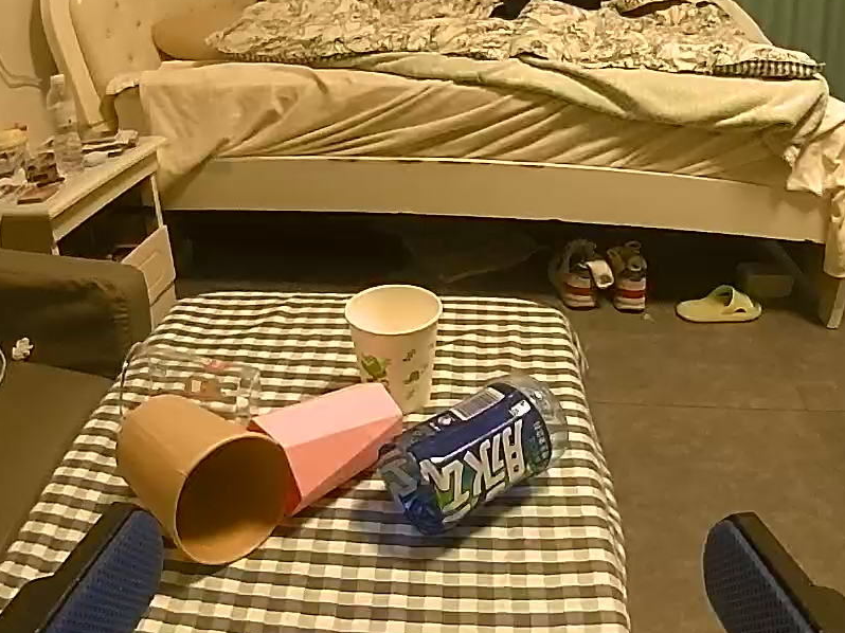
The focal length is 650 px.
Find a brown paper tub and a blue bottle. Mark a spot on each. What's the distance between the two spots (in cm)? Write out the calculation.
Brown paper tub: at (215, 480), depth ≈ 40.6 cm
Blue bottle: at (491, 441), depth ≈ 38.2 cm
Offset across the image ≈ 18.2 cm
Depth offset = 40.6 - 38.2 = 2.4 cm
Straight-line distance = √(offset across the image² + depth offset²) = √(18.2² + 2.4²) = 18.4 cm
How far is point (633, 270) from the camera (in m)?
1.628
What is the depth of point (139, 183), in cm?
145.2
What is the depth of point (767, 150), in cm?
137.2
